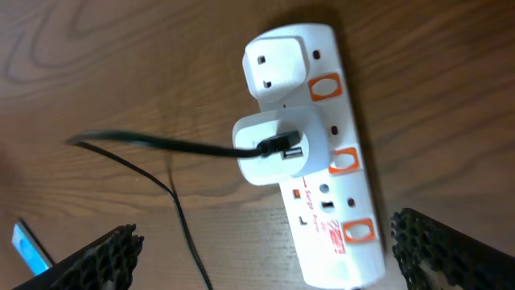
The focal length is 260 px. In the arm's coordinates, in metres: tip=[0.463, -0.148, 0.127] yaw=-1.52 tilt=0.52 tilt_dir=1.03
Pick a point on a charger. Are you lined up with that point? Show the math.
Charger: pixel (269, 169)
Going straight down, the gripper lands at: (319, 171)
Error right in the picture ≈ -0.028 m
Error up in the picture ≈ 0.004 m
Picture right, in the arm's axes = (cos(yaw), sin(yaw)) = (cos(-1.52), sin(-1.52)) = (0.051, -0.999)
Picture up, in the arm's axes = (-sin(yaw), cos(yaw)) = (0.999, 0.051)
Move = error right * picture right + error up * picture up = -0.028 * (0.051, -0.999) + 0.004 * (0.999, 0.051) = (0.003, 0.028) m
Goal = tip + move = (0.463, -0.148) + (0.003, 0.028) = (0.466, -0.120) m
Distance to move = sqrt(0.003^2 + 0.028^2) = 0.028 m
Lined up (within 0.02 m)? 0.028 >= 0.02, so no
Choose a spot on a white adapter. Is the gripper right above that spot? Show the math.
White adapter: pixel (292, 64)
Going straight down, the gripper lands at: (319, 171)
Error right in the picture ≈ -0.020 m
Error up in the picture ≈ 0.076 m
Picture right, in the arm's axes = (cos(yaw), sin(yaw)) = (cos(-1.52), sin(-1.52)) = (0.051, -0.999)
Picture up, in the arm's axes = (-sin(yaw), cos(yaw)) = (0.999, 0.051)
Move = error right * picture right + error up * picture up = -0.020 * (0.051, -0.999) + 0.076 * (0.999, 0.051) = (0.075, 0.024) m
Goal = tip + move = (0.463, -0.148) + (0.075, 0.024) = (0.538, -0.124) m
Distance to move = sqrt(0.075^2 + 0.024^2) = 0.079 m
Lined up (within 0.02 m)? 0.079 >= 0.02, so no
